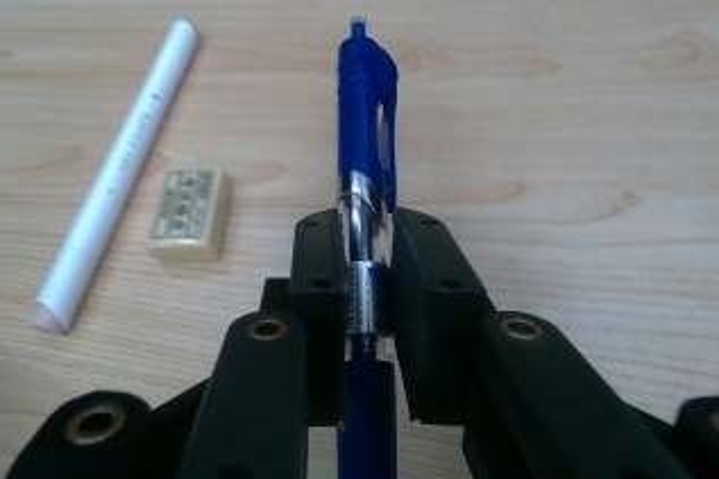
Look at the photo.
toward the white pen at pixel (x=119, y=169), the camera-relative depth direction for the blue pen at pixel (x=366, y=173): farther
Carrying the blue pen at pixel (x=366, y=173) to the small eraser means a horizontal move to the left in the frame.
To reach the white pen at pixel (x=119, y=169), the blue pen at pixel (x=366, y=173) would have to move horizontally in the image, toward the left.
